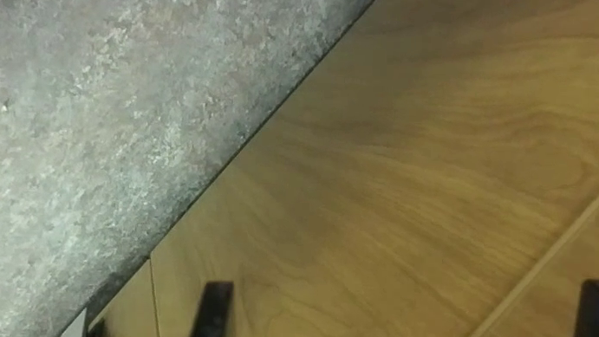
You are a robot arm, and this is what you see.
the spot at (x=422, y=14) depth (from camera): 62 centimeters
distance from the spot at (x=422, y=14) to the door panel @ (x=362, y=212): 28 centimeters
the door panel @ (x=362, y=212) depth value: 41 centimeters
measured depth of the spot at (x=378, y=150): 46 centimeters
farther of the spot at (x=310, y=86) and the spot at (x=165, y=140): the spot at (x=165, y=140)
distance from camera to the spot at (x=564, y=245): 25 centimeters
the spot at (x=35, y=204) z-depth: 84 centimeters
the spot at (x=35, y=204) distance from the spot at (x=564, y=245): 74 centimeters
